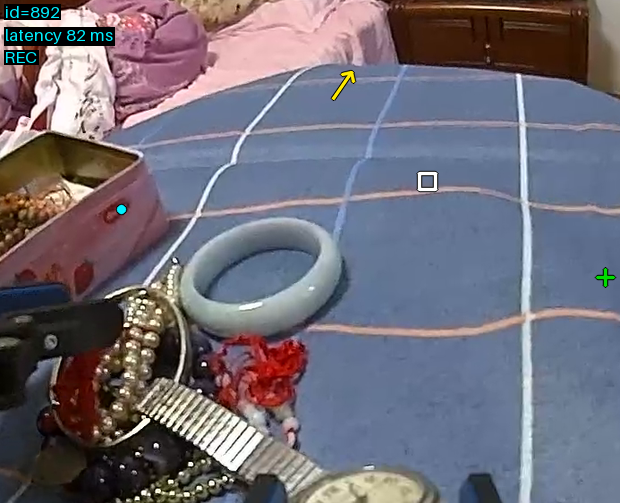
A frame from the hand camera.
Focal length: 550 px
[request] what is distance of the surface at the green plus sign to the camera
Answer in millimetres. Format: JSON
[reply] {"answer_mm": 198}
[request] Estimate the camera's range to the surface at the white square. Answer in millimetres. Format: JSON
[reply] {"answer_mm": 287}
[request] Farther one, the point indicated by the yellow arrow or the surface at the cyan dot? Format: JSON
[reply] {"answer": "point indicated by the yellow arrow"}
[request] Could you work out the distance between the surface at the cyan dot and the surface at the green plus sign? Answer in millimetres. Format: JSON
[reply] {"answer_mm": 237}
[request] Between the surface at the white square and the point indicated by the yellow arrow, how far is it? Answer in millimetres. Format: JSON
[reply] {"answer_mm": 195}
